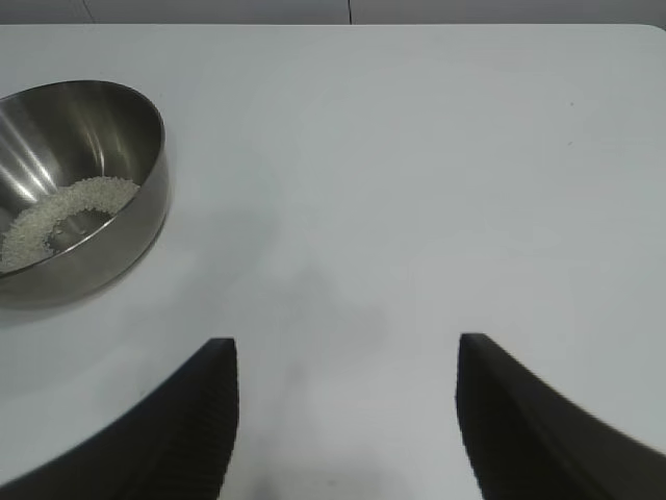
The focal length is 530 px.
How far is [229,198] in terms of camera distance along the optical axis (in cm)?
41.2

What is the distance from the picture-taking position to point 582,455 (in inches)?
2.83

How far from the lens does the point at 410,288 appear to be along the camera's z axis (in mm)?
344

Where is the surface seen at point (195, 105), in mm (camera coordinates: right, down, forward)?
(-132, -124, 501)

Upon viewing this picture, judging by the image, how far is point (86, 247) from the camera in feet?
0.97

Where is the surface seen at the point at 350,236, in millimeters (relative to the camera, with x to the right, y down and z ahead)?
(10, -1, 377)

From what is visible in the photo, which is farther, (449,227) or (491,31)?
(491,31)

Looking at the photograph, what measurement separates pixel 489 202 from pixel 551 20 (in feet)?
1.03

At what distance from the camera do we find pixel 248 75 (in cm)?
53.1

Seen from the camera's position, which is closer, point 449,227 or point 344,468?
point 344,468

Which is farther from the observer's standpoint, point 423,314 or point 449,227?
point 449,227

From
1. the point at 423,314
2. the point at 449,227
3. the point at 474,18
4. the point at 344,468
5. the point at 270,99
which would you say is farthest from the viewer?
the point at 474,18

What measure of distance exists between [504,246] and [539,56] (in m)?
0.25

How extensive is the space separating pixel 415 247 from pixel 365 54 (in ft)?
0.87

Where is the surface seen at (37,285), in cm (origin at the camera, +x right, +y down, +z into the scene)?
(-16.4, 2.6, 29.6)

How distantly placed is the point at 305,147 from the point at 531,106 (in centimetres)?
20.0

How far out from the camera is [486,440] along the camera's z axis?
0.334ft

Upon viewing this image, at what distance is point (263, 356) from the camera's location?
12.47 inches

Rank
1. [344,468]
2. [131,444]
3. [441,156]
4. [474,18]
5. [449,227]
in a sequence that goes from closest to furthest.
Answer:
[131,444], [344,468], [449,227], [441,156], [474,18]

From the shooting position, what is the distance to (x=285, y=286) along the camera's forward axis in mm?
350

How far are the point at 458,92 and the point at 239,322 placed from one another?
29.7cm

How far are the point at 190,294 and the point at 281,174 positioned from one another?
0.415 feet

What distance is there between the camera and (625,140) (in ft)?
1.41
